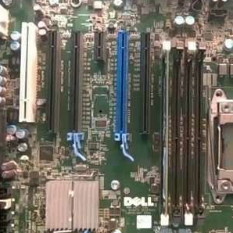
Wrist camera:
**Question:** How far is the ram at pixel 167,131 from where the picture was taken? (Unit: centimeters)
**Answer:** 27.2

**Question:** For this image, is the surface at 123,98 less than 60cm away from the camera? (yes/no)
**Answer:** yes

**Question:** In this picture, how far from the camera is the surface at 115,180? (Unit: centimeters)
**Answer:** 28.0

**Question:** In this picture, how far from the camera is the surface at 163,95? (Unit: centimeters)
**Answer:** 27.8

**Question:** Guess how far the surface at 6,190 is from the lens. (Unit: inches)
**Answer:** 11.2

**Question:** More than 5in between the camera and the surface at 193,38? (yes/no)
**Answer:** yes

